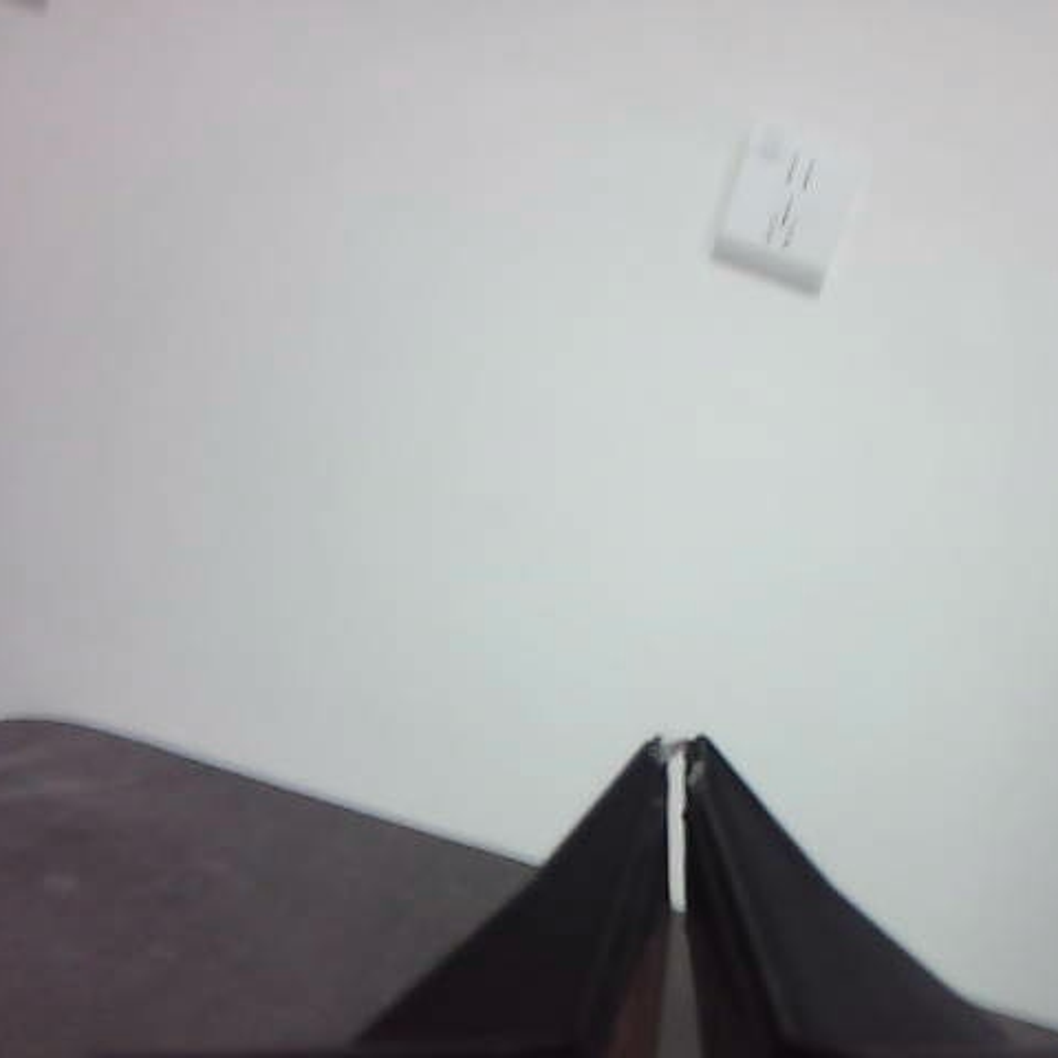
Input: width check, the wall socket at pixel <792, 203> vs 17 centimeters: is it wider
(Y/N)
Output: N
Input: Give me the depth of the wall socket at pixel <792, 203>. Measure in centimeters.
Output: about 71.7 centimeters
